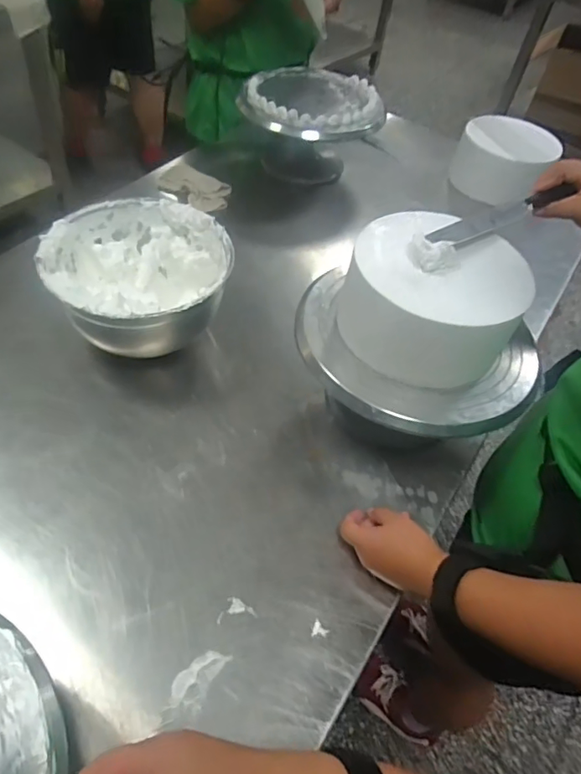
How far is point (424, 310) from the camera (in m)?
0.540
